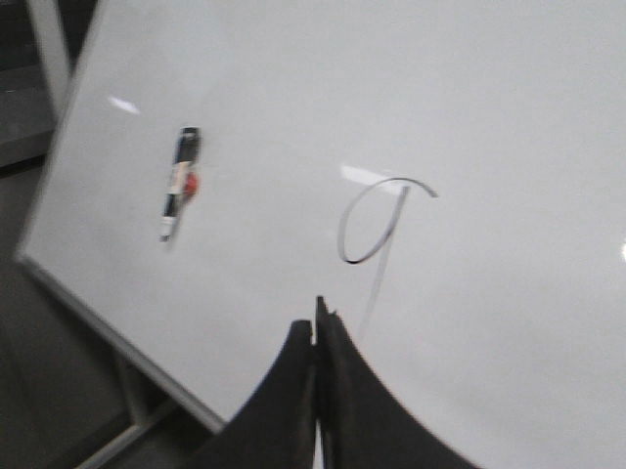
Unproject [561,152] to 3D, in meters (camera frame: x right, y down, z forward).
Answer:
(0.186, -0.052, 0.359)

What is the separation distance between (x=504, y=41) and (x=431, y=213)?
150 mm

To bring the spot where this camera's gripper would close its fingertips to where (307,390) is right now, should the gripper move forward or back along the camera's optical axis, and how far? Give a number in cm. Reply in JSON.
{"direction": "back", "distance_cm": 3.4}

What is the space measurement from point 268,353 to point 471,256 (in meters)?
0.235

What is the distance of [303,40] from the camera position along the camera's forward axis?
0.512m

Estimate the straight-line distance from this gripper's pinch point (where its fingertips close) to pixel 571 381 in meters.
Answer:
0.293

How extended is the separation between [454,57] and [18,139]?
75.1 cm

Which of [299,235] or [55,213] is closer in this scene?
[299,235]

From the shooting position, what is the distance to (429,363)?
1.310ft

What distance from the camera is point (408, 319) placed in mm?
415

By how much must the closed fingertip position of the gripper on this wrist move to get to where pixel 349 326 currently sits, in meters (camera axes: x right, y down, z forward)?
(0.034, 0.065, 0.332)

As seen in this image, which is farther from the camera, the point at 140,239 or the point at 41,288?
the point at 41,288

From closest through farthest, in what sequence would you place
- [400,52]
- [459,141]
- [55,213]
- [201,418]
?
[459,141] → [400,52] → [201,418] → [55,213]

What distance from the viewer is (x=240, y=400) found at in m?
0.520

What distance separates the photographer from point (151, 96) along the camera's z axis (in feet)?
2.175

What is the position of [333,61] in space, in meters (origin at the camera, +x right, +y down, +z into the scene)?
(0.023, -0.164, 0.487)

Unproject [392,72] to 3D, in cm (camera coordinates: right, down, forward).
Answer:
(7.6, -13.9, 44.6)

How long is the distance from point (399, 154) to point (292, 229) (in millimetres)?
136

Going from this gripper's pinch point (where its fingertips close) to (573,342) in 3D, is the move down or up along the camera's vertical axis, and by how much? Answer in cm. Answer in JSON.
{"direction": "down", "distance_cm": 5.1}

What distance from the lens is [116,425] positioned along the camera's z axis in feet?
4.093

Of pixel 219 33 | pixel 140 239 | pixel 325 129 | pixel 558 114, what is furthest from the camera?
pixel 140 239

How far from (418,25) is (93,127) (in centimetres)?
53.5

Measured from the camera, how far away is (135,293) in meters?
0.648

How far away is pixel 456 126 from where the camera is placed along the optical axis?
40.7 centimetres

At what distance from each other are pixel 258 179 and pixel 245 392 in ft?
0.755

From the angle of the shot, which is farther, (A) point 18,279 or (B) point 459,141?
(A) point 18,279

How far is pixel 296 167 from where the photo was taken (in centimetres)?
50.3
